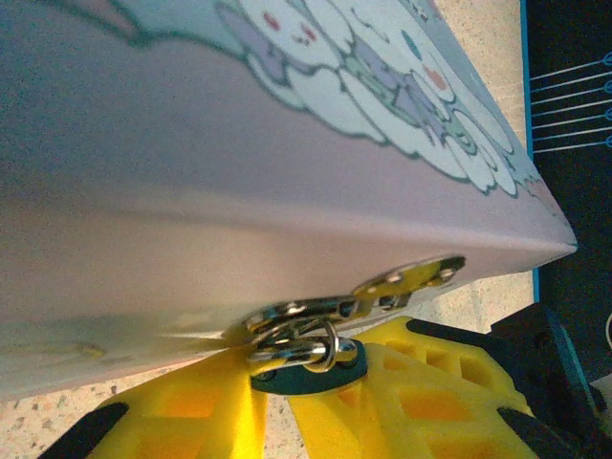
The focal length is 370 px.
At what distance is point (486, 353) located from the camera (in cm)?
12.1

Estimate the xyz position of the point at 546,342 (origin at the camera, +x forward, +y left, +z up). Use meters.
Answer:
(0.133, -0.087, -0.041)

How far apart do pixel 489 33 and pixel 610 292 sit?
0.40 metres

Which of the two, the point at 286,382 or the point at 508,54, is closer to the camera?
the point at 286,382

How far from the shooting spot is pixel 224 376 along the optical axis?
73 millimetres

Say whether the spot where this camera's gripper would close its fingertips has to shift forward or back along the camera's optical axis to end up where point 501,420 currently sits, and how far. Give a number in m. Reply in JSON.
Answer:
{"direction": "back", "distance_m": 0.035}

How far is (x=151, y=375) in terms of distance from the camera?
14.0 centimetres

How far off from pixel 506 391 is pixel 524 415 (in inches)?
2.32

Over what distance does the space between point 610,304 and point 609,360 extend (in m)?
0.08

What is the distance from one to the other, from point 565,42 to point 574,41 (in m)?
0.01

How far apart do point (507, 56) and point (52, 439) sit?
21.76 inches

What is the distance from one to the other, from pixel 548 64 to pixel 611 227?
253 mm

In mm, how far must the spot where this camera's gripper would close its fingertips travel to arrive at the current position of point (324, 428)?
23

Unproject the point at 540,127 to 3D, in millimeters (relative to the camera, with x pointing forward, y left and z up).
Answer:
(561, -357, 154)

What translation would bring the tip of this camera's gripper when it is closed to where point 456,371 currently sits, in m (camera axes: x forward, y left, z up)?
(0.024, -0.046, -0.011)

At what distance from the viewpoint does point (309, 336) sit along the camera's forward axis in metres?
0.07

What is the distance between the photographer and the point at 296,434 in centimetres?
19.3

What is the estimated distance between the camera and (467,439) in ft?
0.19

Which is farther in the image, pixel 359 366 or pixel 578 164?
pixel 578 164

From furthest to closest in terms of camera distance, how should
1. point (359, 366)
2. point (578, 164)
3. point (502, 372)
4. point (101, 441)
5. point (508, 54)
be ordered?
point (578, 164), point (508, 54), point (502, 372), point (359, 366), point (101, 441)

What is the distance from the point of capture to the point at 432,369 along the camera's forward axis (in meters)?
0.08

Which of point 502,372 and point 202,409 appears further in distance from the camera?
point 502,372

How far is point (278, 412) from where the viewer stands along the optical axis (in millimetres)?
185

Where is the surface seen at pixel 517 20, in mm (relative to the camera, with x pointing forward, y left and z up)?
(495, -285, 280)

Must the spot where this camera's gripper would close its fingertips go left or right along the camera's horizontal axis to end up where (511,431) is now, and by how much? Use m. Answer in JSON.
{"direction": "right", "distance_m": 0.030}

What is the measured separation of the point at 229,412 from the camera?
6.1 cm

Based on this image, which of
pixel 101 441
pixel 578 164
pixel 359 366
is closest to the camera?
pixel 101 441
